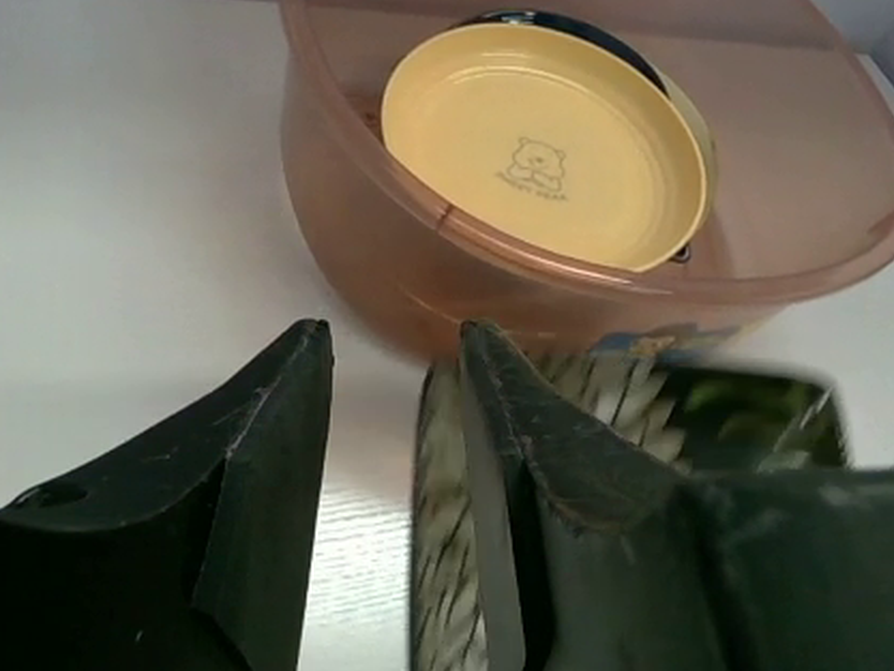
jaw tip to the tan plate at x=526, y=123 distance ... 0.388 meters.
